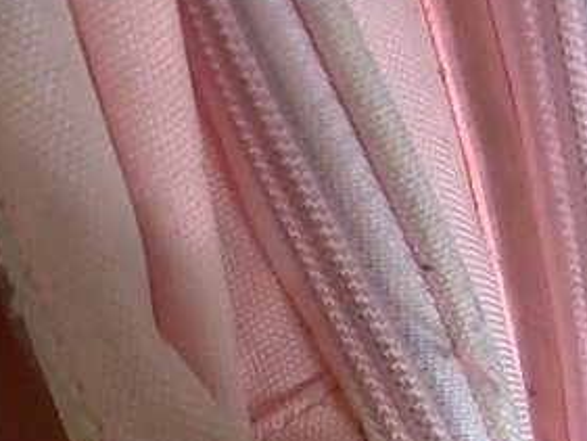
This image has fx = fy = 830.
camera range to the surface at (544, 5): 9.9cm
point-to-point distance the surface at (477, 377)–the surface at (280, 325): 2.4cm
the surface at (345, 88) z-depth: 8.5cm
the surface at (280, 325) observed depth: 8.7cm
farther item, the surface at (523, 74) vs the surface at (30, 258): the surface at (523, 74)
camera depth of the surface at (385, 93): 8.7cm
viewer distance to the surface at (477, 377): 9.4cm
